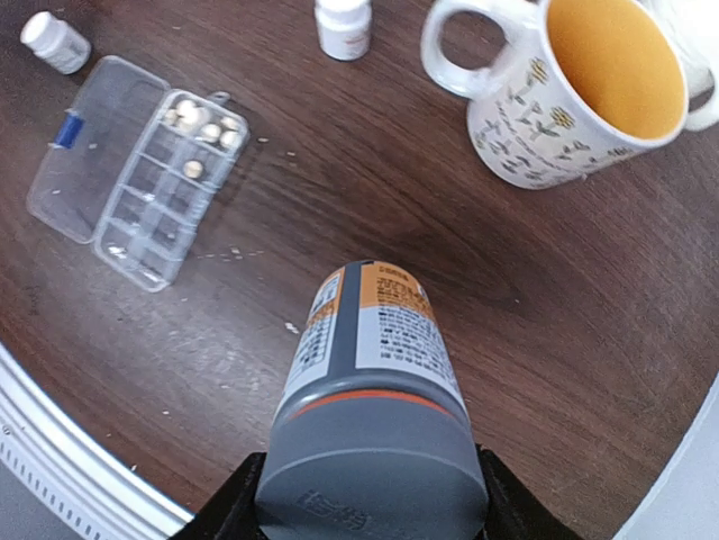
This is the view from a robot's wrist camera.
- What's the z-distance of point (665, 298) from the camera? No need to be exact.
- ~25cm
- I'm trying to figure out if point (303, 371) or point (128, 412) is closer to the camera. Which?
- point (303, 371)
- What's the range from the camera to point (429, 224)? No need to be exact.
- ~24cm
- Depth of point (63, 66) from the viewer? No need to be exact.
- ~22cm
